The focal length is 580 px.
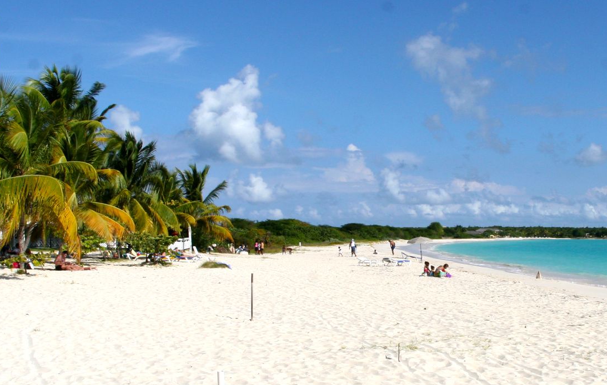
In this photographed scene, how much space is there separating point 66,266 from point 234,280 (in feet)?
19.8

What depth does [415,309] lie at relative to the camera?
12115mm

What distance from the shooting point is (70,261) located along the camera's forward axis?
21.8 meters

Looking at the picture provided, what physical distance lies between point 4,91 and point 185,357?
1224cm

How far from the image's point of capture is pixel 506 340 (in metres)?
8.74

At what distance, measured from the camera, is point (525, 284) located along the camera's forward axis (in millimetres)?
21076

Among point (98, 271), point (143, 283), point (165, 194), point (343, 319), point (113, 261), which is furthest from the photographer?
point (165, 194)

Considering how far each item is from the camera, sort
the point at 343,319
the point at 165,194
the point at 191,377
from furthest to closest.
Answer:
1. the point at 165,194
2. the point at 343,319
3. the point at 191,377

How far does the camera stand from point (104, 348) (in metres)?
8.19

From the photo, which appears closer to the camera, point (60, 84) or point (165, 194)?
point (60, 84)

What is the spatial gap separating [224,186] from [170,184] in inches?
186

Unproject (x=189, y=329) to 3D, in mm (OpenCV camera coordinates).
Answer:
(-1818, 2233, 9604)

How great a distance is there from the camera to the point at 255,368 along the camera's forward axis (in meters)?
7.07

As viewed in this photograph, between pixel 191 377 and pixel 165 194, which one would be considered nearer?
pixel 191 377

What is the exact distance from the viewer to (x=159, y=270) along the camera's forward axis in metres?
21.2

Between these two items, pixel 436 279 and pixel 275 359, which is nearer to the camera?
pixel 275 359

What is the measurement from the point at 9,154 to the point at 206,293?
7.23m

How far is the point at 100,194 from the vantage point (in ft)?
82.6

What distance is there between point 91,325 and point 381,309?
18.1 ft

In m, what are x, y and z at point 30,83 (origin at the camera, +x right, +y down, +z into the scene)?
(-9.57, -3.77, 22.50)

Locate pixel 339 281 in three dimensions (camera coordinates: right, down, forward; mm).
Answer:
(1193, 2913, 18713)

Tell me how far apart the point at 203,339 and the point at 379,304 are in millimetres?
5197

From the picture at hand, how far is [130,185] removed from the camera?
28.2 metres
